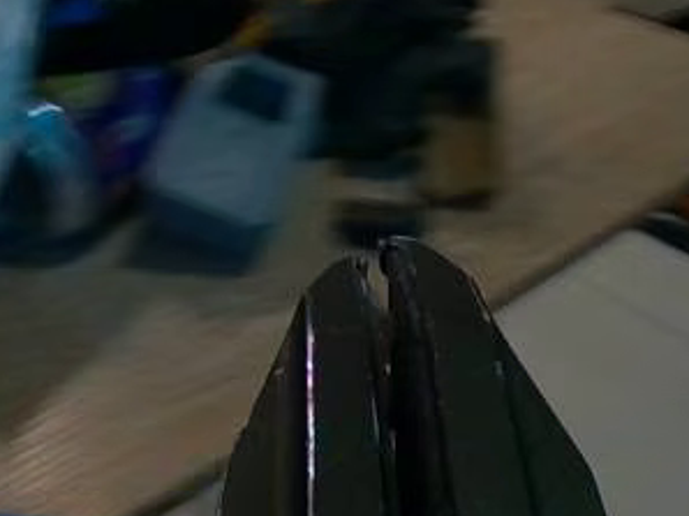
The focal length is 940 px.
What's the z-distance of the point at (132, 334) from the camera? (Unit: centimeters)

around 30.9 centimeters

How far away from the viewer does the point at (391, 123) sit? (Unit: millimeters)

around 389 millimeters

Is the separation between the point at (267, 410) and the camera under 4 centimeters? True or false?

false

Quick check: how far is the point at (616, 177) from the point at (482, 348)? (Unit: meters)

around 0.333 meters

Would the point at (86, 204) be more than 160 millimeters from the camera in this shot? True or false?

true

